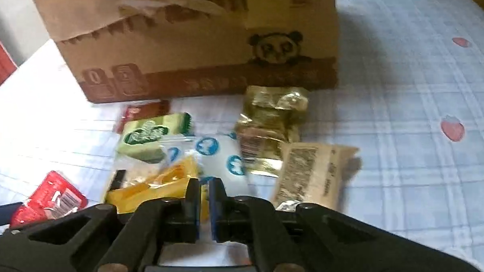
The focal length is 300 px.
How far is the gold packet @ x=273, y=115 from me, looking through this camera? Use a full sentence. The camera sees the gold packet @ x=273, y=115 at a depth of 23.8 centimeters.
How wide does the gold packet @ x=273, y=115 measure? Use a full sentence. The real-world width of the gold packet @ x=273, y=115 is close to 5.2 centimeters.
